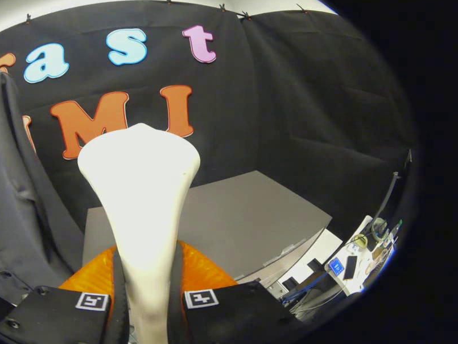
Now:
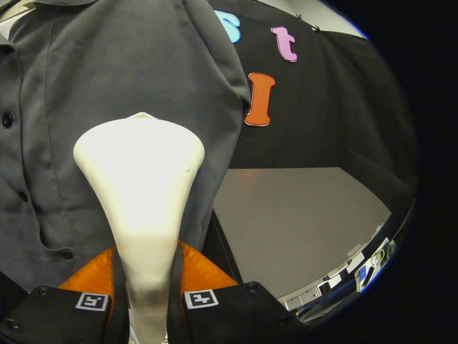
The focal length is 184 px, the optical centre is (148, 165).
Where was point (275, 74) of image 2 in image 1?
[190, 82]
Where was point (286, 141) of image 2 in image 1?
[216, 145]
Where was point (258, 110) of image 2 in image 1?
[177, 122]
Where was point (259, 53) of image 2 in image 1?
[170, 63]
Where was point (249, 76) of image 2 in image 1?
[160, 91]
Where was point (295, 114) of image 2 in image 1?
[221, 116]
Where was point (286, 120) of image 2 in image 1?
[211, 125]
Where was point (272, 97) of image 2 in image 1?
[191, 106]
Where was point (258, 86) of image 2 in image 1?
[172, 99]
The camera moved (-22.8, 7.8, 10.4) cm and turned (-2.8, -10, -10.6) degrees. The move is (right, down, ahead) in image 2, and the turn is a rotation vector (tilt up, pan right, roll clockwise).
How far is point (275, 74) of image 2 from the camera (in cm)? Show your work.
In image 1: (190, 82)
Lens distortion: too large to triangulate
Estimated depth ≈ 71.0 cm
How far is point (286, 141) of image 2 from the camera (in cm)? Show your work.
In image 1: (216, 145)
Lens distortion: too large to triangulate
Estimated depth ≈ 89.3 cm
